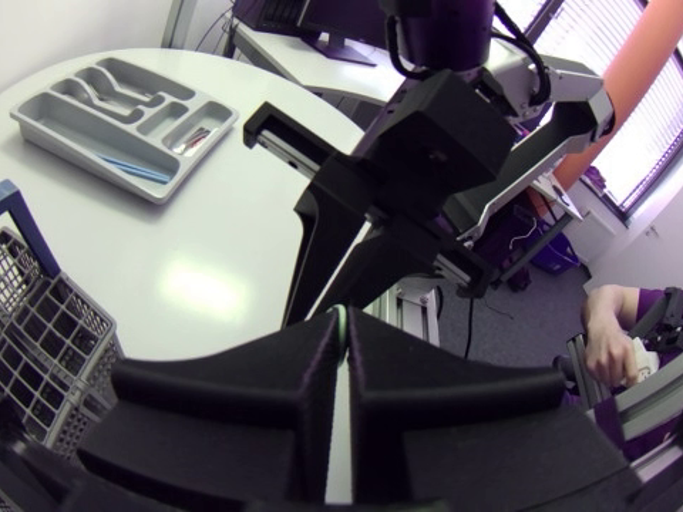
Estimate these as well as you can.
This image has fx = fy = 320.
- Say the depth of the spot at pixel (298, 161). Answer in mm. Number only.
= 163
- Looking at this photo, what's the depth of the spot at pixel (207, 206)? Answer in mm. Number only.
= 422
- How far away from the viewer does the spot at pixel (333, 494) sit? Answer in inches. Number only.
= 10.4
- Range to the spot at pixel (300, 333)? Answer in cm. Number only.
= 7.9
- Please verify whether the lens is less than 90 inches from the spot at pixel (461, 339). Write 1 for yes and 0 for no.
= 1
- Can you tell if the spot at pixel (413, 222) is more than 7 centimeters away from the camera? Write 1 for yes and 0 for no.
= 1
